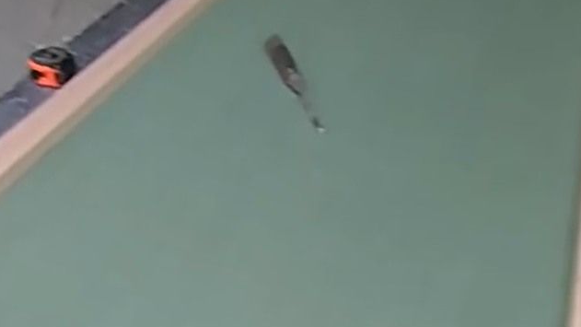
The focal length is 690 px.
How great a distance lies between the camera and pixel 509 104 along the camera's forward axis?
3.280ft

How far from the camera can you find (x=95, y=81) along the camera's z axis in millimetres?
1039

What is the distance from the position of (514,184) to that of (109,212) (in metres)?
0.520

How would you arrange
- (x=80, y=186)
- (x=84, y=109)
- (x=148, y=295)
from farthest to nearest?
1. (x=84, y=109)
2. (x=80, y=186)
3. (x=148, y=295)

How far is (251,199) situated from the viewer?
87.9cm

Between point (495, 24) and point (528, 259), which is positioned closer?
point (528, 259)

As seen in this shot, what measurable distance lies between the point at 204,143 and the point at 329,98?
0.716ft

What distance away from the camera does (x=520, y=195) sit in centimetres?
90.3

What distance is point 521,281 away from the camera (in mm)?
800

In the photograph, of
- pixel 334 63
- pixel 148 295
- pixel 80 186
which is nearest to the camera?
pixel 148 295

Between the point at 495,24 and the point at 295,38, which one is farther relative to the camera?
the point at 295,38

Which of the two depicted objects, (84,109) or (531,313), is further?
(84,109)

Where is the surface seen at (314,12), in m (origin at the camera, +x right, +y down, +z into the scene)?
(0.041, -0.261, 1.197)

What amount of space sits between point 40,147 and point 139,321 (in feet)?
1.000

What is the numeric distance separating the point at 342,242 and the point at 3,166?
1.434ft

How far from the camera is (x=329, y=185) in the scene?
92.0 cm

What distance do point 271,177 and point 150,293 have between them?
244mm

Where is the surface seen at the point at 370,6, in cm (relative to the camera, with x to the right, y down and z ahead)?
(13.6, -26.6, 118.2)

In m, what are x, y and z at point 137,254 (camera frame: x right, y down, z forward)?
(-0.177, 0.106, 0.798)

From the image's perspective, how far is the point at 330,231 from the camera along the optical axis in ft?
2.758

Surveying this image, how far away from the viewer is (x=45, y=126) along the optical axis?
0.937 meters

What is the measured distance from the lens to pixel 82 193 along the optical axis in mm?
853

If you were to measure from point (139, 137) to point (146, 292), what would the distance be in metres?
0.274
